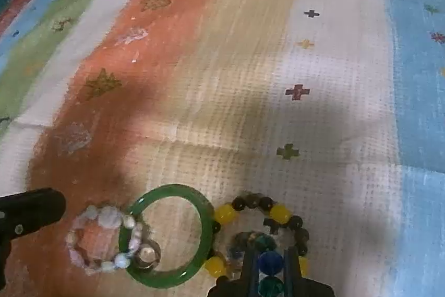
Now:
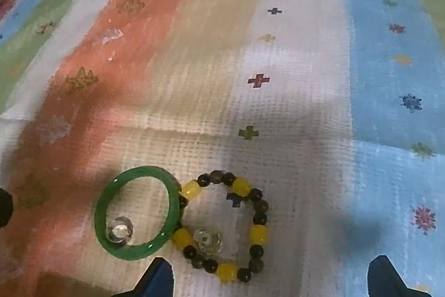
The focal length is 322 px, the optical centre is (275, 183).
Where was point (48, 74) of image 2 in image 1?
[67, 76]
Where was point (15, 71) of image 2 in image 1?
[31, 70]
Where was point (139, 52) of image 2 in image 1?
[165, 54]
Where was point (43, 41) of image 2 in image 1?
[61, 38]
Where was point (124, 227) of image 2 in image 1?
[151, 250]
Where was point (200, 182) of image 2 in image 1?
[234, 206]
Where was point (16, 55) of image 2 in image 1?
[32, 53]
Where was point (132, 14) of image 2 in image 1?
[157, 11]
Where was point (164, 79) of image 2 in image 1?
[193, 86]
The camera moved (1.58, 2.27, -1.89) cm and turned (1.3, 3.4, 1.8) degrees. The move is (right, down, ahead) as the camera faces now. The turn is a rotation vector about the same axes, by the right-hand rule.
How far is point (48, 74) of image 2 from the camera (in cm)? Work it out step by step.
Same point in image 1: (67, 76)
Lens distortion: too large to triangulate
Depth by eye ≈ 28.5 cm
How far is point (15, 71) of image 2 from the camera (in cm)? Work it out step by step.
Same point in image 1: (31, 70)
Lens distortion: too large to triangulate
Depth by eye ≈ 29.3 cm
